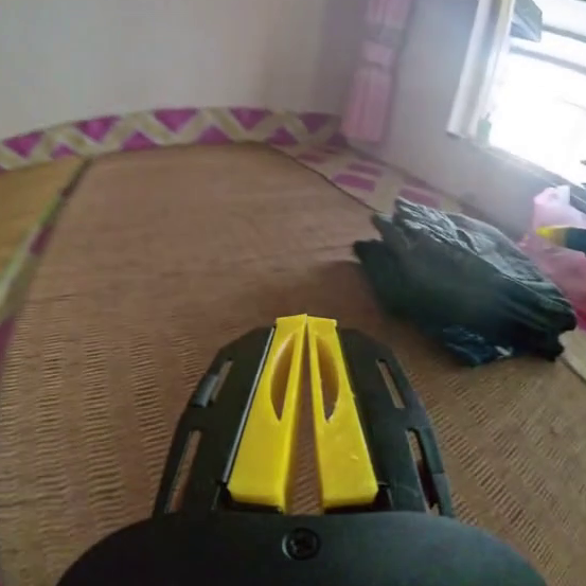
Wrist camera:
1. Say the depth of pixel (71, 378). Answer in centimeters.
33.2 cm
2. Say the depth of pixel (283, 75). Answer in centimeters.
142.8 cm
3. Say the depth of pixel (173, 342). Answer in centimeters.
40.9 cm
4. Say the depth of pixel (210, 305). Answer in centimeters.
48.1 cm
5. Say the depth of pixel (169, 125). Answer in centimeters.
137.0 cm
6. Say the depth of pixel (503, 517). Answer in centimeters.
23.1 cm
